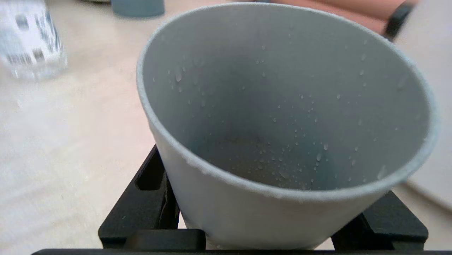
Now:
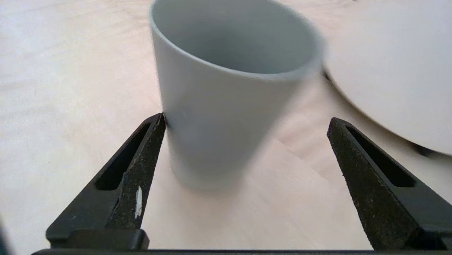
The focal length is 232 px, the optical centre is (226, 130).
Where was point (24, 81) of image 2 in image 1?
[53, 173]
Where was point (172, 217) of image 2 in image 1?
out of view
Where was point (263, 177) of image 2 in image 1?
out of view
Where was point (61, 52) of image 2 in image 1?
[88, 135]
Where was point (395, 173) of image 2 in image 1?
on the gripper
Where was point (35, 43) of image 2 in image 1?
[64, 127]
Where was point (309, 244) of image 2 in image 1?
out of view
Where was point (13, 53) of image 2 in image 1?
[44, 141]
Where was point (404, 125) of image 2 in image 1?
out of view
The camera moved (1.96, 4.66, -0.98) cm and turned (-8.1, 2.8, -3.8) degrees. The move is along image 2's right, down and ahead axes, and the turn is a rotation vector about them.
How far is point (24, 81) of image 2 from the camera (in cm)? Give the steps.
Same point in image 1: (53, 173)
Lens distortion: small
Without the rotation = (53, 173) rotated by (8.1, -2.8, 3.8) degrees = (36, 129)
Disparity in y = 129 - 81 = 48 px
Pixels from centre = 129 - 130 = -1 px
Depth = (focal length · move down - pixels from centre · move ahead) / disparity = (232 · 4.66 - (-1) · (-0.98)) / 48 = (1081.12 - 0.98) / 48 = 1080.14 / 48 = 22.5 cm
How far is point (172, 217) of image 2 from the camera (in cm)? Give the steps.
Same point in image 1: out of view, so can't triangulate
Estimated depth ≈ 16.2 cm
